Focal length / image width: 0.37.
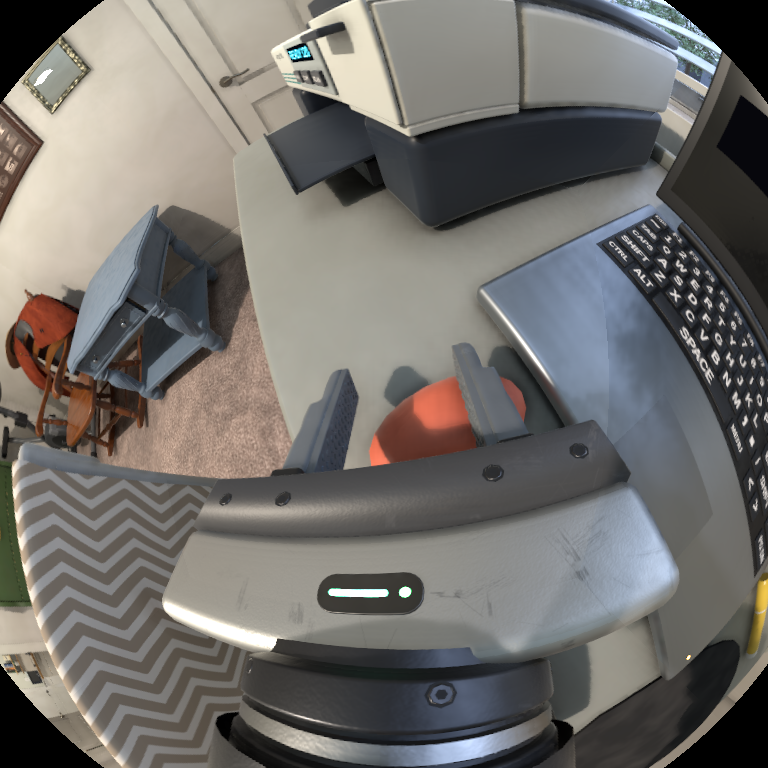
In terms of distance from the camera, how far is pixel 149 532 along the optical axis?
0.198 m

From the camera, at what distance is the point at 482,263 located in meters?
0.196

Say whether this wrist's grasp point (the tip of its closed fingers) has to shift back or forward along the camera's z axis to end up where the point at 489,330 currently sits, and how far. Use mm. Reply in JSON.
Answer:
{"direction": "forward", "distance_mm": 28}

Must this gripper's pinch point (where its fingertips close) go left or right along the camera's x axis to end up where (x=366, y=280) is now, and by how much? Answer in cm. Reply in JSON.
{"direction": "left", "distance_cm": 2.4}

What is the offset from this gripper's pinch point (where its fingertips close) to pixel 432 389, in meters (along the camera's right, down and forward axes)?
(0.016, 0.009, 0.000)

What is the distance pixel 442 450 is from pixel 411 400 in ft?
0.110

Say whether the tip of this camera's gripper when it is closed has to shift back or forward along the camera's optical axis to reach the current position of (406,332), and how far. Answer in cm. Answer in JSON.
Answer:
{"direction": "forward", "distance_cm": 4.1}

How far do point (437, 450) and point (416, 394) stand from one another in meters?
0.036

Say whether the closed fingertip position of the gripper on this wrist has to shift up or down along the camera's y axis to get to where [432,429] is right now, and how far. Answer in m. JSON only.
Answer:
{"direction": "down", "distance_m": 0.028}

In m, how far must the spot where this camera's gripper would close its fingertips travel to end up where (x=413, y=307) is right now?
0.067

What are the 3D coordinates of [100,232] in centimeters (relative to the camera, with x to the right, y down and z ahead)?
(-154.2, -82.4, 84.2)

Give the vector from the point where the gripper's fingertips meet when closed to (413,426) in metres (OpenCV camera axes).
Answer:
(0.005, 0.027, -0.011)

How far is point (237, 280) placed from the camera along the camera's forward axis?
1.390 meters

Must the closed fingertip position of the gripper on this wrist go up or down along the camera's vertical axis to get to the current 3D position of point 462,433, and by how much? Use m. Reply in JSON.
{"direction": "down", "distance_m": 0.030}

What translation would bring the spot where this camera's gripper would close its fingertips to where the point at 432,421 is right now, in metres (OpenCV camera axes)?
(0.014, 0.025, -0.014)

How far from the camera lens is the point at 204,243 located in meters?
1.337

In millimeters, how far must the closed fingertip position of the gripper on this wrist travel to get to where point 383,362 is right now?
41

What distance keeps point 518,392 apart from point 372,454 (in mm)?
87

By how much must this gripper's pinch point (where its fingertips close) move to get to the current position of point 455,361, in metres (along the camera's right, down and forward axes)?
(0.025, -0.005, -0.015)

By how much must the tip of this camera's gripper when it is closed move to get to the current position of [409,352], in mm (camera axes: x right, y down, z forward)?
(7, -15, 37)
